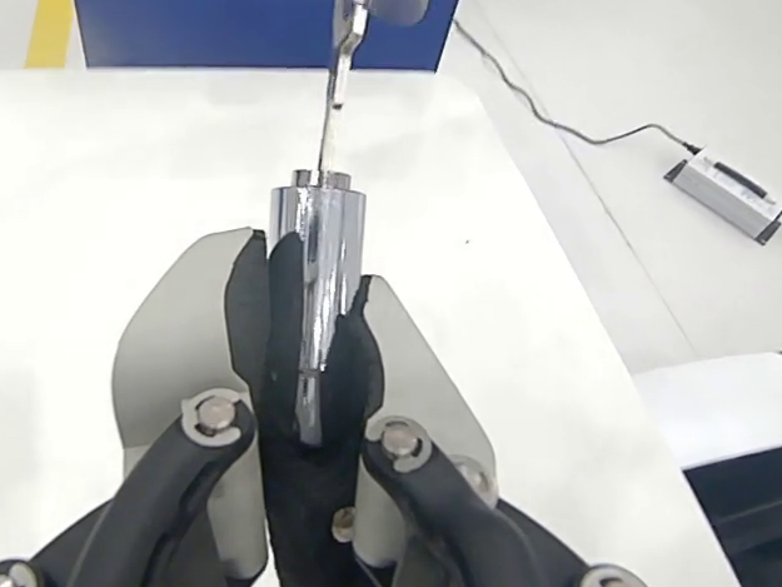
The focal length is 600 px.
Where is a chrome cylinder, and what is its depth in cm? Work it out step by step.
Position in the image: (322, 212)
Edges: (303, 441), (319, 180)
Span in the image = sqrt((319 - 303)**2 + (441 - 180)**2) = 261 px
Real span ~ 5.0 cm
Distance from the camera = focal length * real span / span in the image = 600 * 5.0 / 261 = 11.5 cm
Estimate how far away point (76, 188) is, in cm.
47.6
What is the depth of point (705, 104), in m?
1.844
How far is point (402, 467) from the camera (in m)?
0.084
